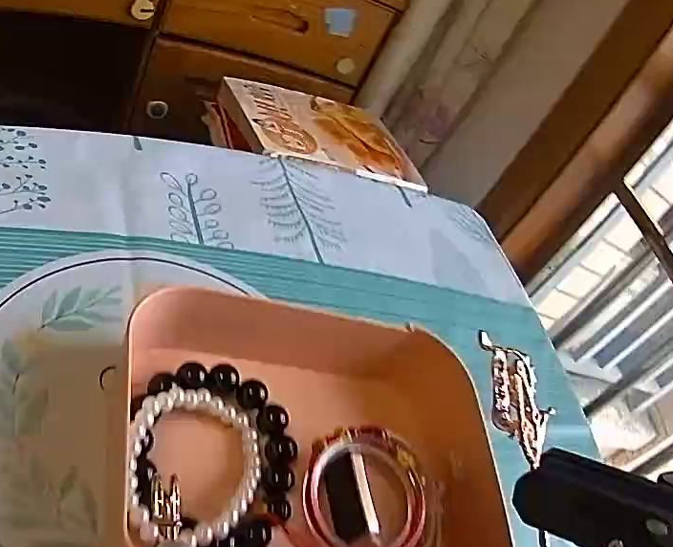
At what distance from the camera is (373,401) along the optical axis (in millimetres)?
320

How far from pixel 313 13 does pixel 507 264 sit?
1.711 ft

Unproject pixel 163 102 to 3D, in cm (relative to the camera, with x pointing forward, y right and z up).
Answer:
(88.0, -25.2, 27.8)

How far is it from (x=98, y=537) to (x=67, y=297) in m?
0.125

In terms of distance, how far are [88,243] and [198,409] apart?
11.9 centimetres

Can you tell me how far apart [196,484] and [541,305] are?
0.897 meters

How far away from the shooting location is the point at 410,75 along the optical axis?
0.950 meters

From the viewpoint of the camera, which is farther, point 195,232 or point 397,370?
point 195,232

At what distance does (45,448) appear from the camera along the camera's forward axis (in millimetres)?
213

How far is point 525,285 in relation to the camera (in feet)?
3.078

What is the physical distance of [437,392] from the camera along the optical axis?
0.309 metres

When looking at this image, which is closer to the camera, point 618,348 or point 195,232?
point 195,232

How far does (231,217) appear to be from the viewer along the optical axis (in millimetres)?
374

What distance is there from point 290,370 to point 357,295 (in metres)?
0.091

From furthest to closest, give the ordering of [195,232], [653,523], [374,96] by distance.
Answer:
[374,96] > [195,232] > [653,523]

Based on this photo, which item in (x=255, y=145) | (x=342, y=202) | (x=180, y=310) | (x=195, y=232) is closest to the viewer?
(x=180, y=310)

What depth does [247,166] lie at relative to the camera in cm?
42.3

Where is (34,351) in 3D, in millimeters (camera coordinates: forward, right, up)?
(242, -137, -32)

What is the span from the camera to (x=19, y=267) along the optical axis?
0.270m

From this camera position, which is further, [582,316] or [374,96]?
[374,96]

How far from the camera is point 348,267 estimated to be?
395 mm

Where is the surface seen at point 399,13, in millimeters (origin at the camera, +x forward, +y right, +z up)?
(865, 121, 409)

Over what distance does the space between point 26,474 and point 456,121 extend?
91.3 centimetres
